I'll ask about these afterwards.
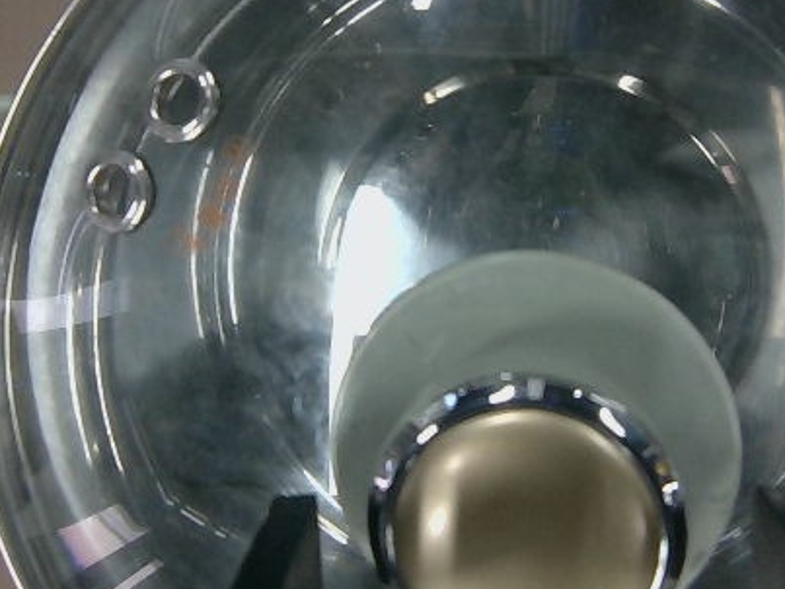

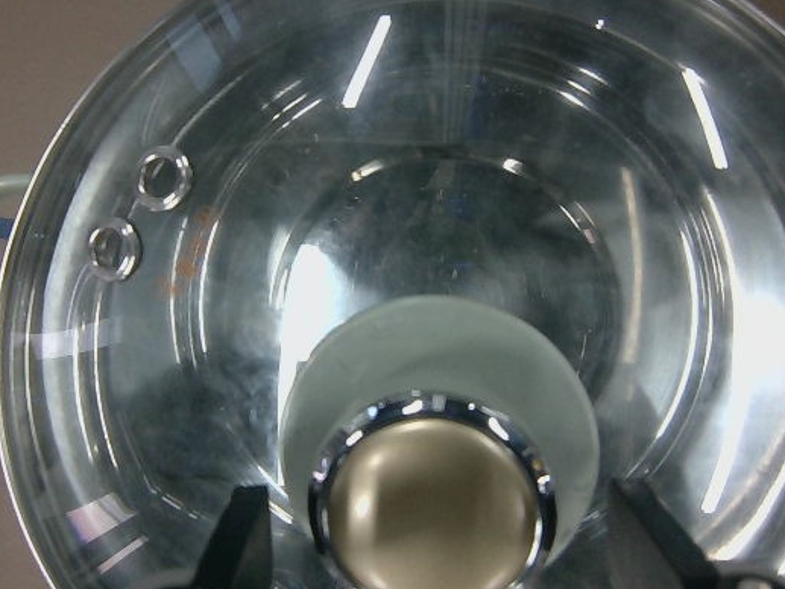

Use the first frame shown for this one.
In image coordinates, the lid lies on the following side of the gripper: right.
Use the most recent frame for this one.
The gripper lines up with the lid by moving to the right.
